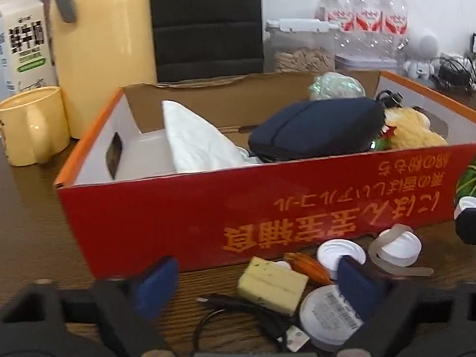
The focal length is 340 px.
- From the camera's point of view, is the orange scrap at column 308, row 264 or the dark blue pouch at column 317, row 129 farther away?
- The dark blue pouch.
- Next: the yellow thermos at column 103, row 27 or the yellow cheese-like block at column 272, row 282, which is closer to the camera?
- The yellow cheese-like block.
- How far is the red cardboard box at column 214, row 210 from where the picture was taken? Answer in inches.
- About 6.9 inches.
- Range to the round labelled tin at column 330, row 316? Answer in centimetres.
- About 15.6 centimetres.
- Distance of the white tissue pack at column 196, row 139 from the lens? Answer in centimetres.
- About 24.6 centimetres.
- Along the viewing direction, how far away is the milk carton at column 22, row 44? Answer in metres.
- About 0.377 metres.
